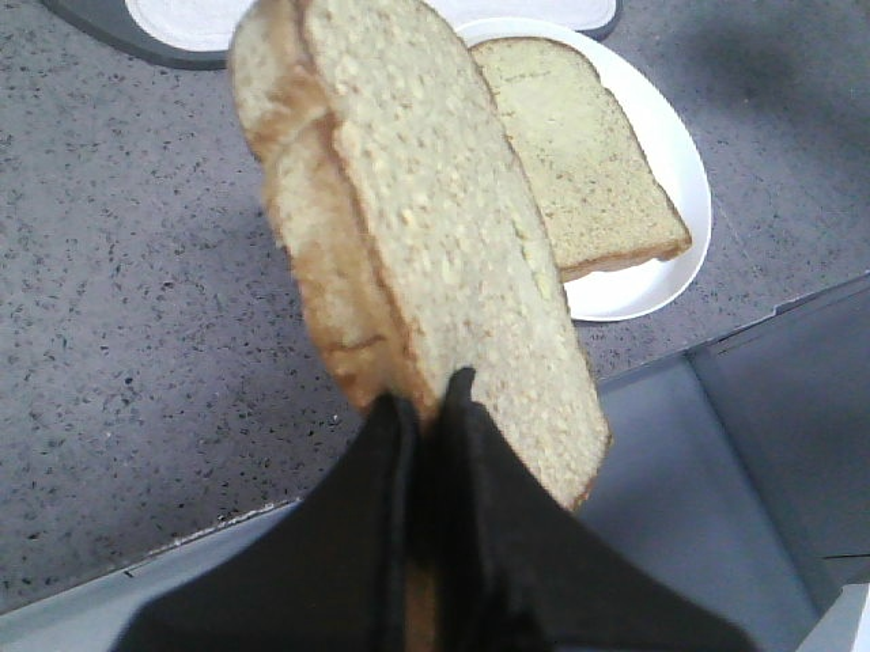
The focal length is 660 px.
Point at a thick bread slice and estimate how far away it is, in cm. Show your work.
Pixel: (612, 218)
Opposite edges: (539, 39), (629, 265)
Size in pixels = sqrt((629 - 539)**2 + (265 - 39)**2) = 243 px
Real size ~ 13.6 cm
Depth = focal length * real size / size in pixels = 660 * 13.6 / 243 = 36.9 cm
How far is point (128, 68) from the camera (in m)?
0.30
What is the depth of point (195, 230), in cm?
28.6
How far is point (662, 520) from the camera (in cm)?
103.5
